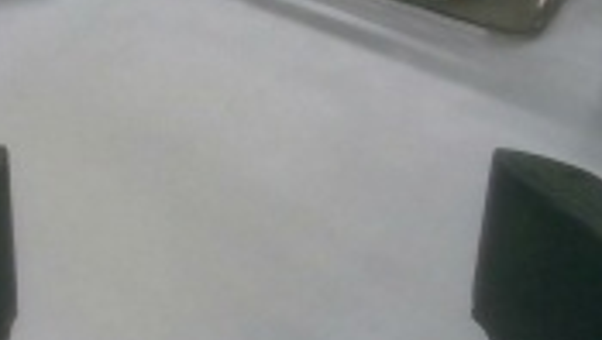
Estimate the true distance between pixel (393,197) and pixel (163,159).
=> roughly 7.0cm
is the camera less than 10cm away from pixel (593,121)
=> No.
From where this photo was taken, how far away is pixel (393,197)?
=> It's 21.2cm away.
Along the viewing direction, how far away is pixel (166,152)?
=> Its depth is about 22.9cm.
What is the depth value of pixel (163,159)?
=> Its depth is about 22.8cm.
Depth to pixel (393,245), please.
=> Roughly 20.3cm.
